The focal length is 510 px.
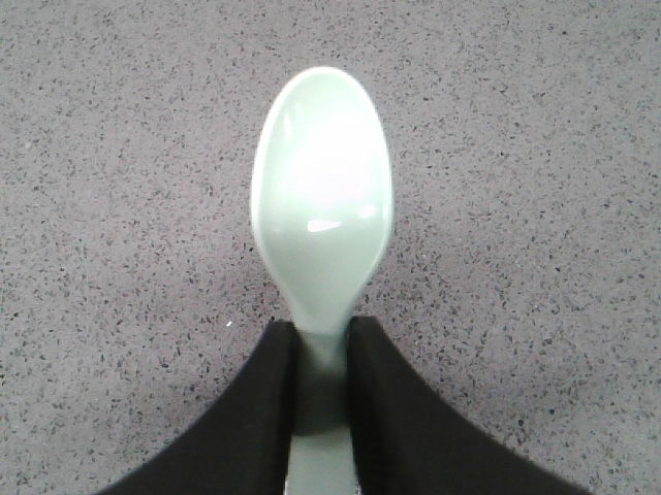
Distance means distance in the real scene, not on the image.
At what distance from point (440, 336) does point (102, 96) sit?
237mm

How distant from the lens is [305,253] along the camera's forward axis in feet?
0.383

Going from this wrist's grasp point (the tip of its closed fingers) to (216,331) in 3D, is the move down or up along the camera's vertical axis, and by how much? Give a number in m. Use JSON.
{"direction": "down", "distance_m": 0.023}

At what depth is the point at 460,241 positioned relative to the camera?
272 millimetres

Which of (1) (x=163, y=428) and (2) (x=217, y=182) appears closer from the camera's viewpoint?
(1) (x=163, y=428)

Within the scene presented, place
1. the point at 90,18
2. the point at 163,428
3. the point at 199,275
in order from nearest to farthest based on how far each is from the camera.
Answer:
the point at 163,428 < the point at 199,275 < the point at 90,18

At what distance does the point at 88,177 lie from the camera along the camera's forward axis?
0.290m

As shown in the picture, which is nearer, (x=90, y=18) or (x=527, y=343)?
(x=527, y=343)

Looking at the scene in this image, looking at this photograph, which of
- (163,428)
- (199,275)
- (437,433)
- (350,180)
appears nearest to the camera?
(437,433)

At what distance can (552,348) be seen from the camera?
0.834ft

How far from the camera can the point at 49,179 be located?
290 millimetres

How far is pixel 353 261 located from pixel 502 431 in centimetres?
17.3

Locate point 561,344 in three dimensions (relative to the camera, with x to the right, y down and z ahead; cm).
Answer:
(11.9, 5.9, 25.5)

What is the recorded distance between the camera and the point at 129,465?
24.1cm

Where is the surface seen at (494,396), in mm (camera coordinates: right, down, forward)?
(84, 82, 248)

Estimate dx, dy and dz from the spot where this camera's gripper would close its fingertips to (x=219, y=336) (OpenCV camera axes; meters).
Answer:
(-0.051, 0.026, 0.139)

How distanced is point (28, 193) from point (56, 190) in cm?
1.5

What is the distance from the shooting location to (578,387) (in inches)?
9.78

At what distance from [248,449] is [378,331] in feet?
0.159

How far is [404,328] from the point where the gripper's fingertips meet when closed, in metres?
0.147

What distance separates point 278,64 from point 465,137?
0.120 m

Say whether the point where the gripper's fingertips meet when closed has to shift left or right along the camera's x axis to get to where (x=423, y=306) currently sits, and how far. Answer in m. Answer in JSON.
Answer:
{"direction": "right", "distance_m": 0.053}

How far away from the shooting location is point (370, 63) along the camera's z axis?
311 mm

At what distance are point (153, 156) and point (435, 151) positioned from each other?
0.526 ft

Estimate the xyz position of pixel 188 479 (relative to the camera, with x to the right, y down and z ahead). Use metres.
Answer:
(-0.015, 0.030, 0.061)

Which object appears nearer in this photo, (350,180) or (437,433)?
(437,433)

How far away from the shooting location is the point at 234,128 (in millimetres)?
299
